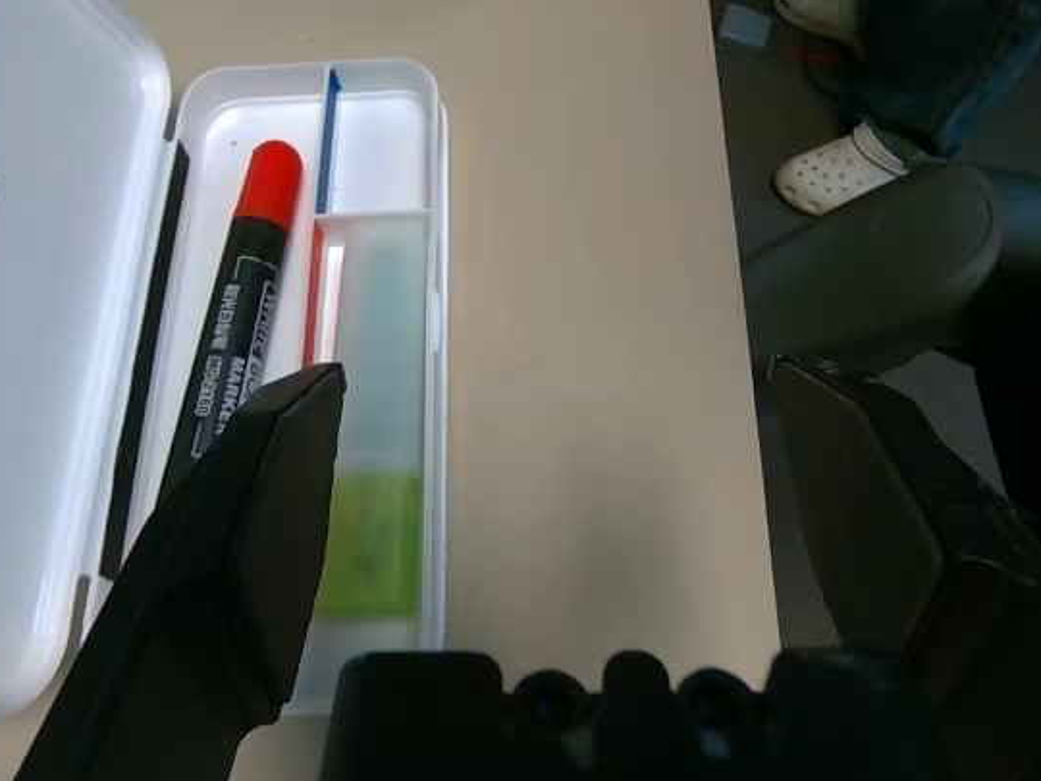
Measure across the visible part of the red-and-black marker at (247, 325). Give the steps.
True size ≈ 1.8 cm
Edges: (207, 315), (271, 332)
Apparent size = √((271 - 207)² + (332 - 315)²) = 66 px
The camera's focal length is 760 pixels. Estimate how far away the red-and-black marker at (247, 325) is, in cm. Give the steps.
Distance from the camera = focal length · true size / apparent size = 760 · 1.8 / 66 = 20.7 cm
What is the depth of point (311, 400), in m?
0.108
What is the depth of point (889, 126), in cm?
104.7
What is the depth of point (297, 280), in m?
0.235
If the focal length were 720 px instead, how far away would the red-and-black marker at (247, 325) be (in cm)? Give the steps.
Distance from the camera = focal length · true size / apparent size = 720 · 1.8 / 66 = 19.6 cm
